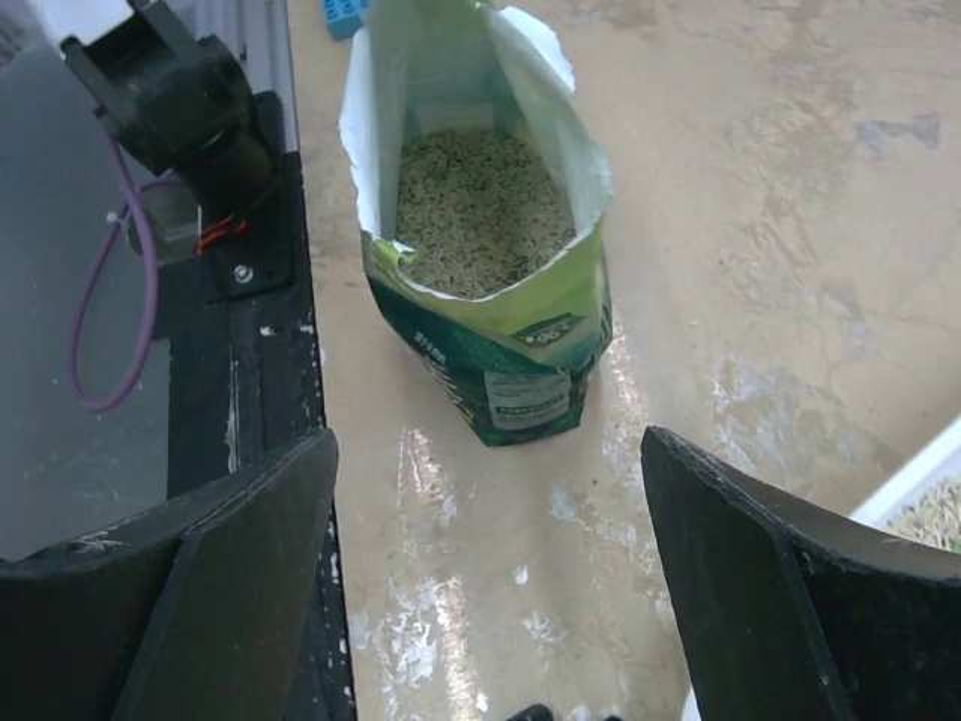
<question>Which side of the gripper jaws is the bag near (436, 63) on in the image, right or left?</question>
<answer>left</answer>
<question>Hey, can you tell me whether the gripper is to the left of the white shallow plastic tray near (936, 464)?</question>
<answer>Yes</answer>
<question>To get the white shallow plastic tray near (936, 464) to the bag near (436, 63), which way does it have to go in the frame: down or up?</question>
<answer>up</answer>
